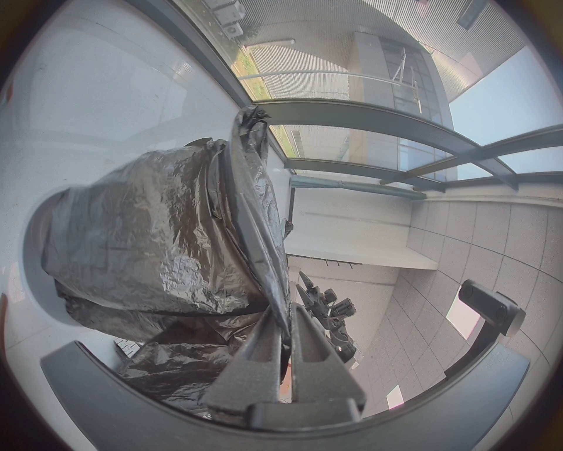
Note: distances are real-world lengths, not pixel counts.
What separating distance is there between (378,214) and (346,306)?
8.725ft

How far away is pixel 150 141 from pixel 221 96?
0.48 metres

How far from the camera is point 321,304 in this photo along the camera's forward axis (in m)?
0.43

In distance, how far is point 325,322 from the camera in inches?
16.61

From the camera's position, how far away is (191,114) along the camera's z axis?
0.48 meters

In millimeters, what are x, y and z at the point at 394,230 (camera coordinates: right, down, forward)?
(2155, 86, 2504)

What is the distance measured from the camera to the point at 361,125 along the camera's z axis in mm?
790

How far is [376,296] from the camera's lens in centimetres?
300.1

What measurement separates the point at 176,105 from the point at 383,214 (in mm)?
3108

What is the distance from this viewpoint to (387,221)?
2.51 meters

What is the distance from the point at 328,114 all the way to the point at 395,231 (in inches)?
104.45

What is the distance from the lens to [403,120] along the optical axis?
27.16 inches

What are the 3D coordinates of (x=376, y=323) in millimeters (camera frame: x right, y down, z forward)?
(2320, 2398, 2963)

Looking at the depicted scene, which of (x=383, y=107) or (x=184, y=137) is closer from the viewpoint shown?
(x=184, y=137)

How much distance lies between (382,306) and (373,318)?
376mm

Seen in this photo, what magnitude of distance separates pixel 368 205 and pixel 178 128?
2.88 m

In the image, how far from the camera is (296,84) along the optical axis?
68.6 cm

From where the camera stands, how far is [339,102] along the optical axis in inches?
30.30

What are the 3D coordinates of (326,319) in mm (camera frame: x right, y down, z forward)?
(141, 290, 419)
